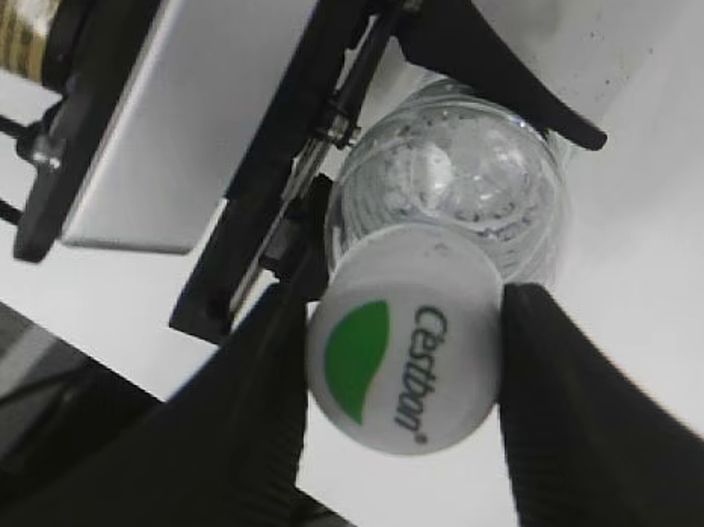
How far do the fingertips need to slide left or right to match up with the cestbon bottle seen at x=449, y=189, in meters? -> right by 0.01m
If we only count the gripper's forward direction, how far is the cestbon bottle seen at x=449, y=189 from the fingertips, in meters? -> 0.06m
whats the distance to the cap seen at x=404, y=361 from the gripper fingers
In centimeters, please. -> 1cm
